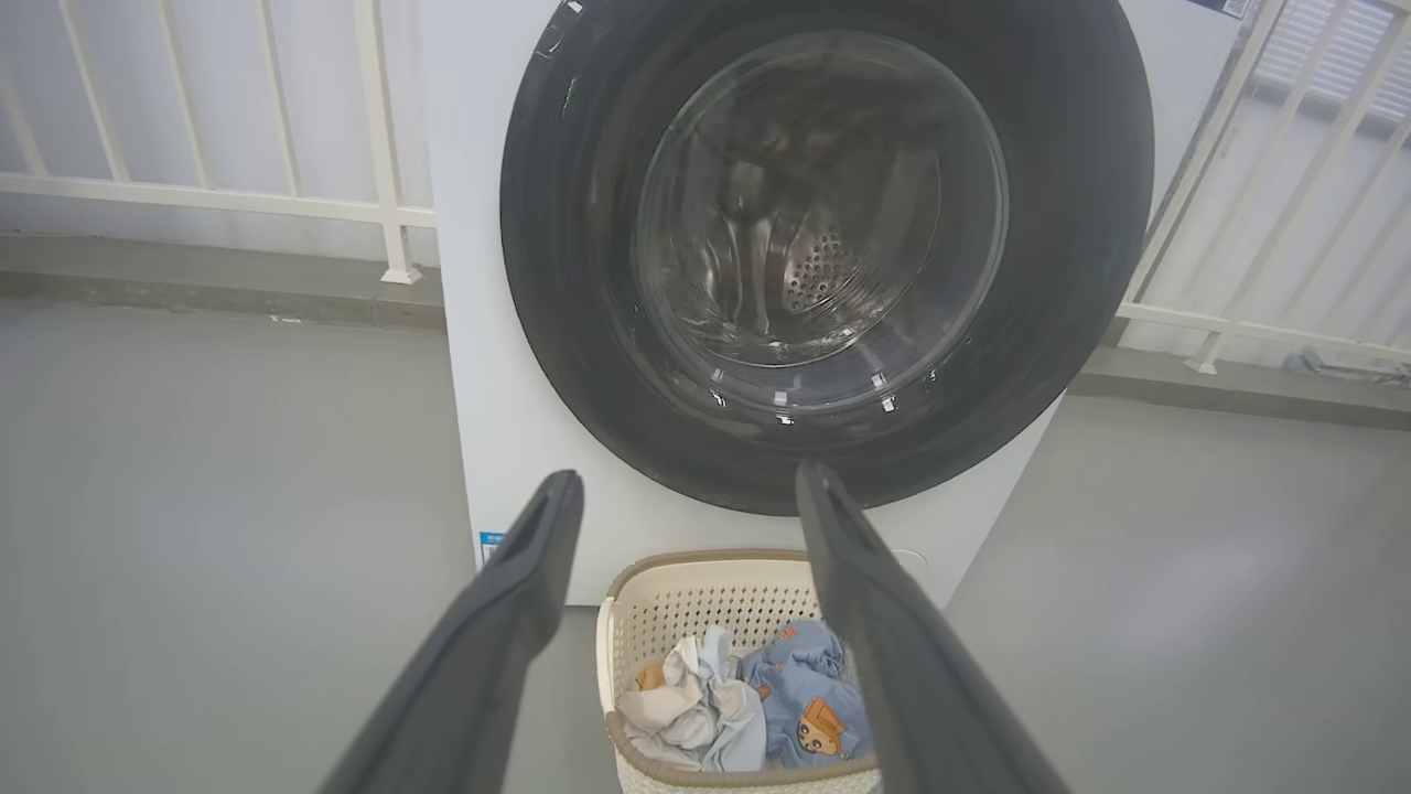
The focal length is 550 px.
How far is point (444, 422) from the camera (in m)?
0.918
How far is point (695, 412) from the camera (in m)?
0.479
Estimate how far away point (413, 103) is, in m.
1.053
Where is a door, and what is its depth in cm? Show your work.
Position in the image: (551, 276)
Edges: (504, 258), (1138, 258)
Apparent size = 1138 − 504 = 634 px
True size ≈ 46.7 cm
Depth = focal length × true size ÷ apparent size = 550 × 46.7 ÷ 634 = 40.5 cm
